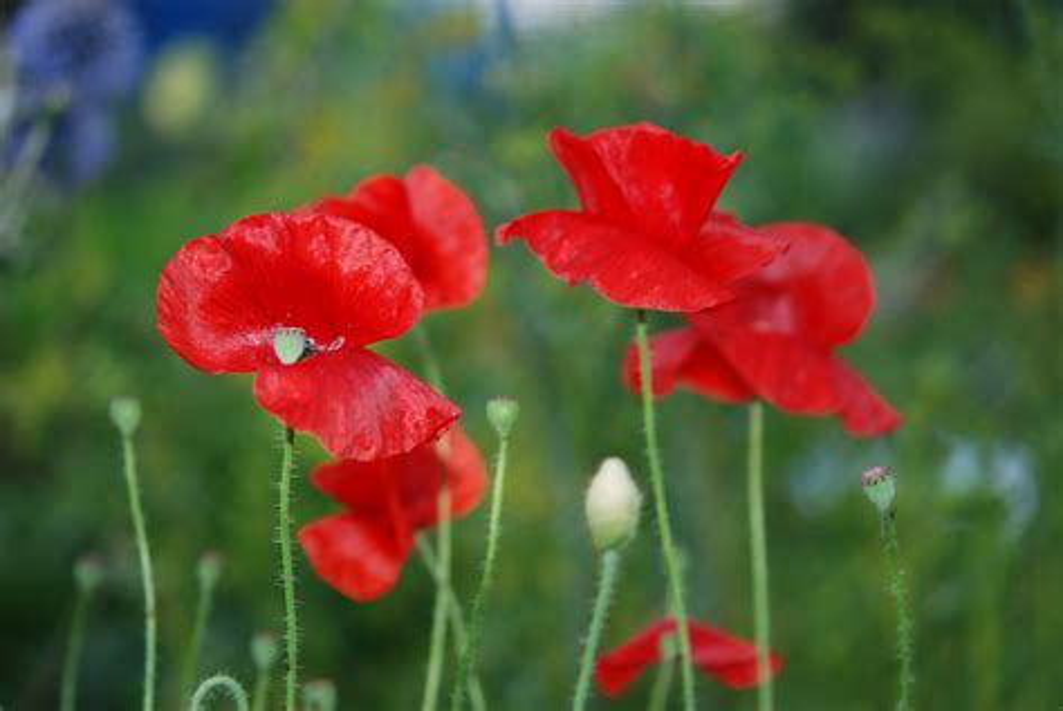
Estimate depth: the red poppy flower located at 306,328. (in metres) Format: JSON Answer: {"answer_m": 0.617}
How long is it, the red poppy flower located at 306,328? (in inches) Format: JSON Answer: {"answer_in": 2.8}
